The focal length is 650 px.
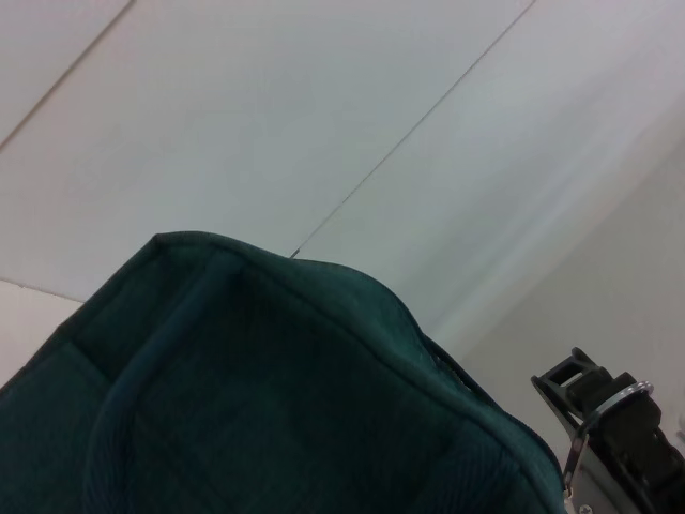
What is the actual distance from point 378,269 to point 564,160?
1.384ft

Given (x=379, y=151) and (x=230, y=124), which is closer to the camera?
(x=230, y=124)

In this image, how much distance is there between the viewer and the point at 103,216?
512mm

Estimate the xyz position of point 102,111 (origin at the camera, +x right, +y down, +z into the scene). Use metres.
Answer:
(-0.158, -0.100, 0.445)

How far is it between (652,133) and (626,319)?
0.455 metres

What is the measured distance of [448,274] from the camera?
3.730ft

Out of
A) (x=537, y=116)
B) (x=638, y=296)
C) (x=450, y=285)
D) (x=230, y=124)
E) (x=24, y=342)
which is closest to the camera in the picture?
(x=24, y=342)

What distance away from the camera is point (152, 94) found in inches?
18.19

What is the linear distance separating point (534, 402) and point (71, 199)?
1356mm

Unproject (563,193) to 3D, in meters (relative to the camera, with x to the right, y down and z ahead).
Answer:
(0.432, -0.127, 1.247)

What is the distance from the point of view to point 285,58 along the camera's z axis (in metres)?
0.522

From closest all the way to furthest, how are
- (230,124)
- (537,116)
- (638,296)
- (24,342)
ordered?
1. (24,342)
2. (230,124)
3. (537,116)
4. (638,296)

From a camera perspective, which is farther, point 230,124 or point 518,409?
point 518,409

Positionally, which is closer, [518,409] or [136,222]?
[136,222]

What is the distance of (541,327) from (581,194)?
409 mm

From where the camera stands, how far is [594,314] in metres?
1.586

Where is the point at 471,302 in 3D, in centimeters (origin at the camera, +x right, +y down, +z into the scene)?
(28.0, 8.8, 134.9)

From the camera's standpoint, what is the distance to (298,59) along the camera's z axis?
0.532 m

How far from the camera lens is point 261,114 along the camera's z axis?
547 millimetres

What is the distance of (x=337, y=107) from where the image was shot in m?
0.609

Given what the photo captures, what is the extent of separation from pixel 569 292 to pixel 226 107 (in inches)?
50.63

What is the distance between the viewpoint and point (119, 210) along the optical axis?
51.9cm

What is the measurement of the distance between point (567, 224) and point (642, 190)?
1.023 ft
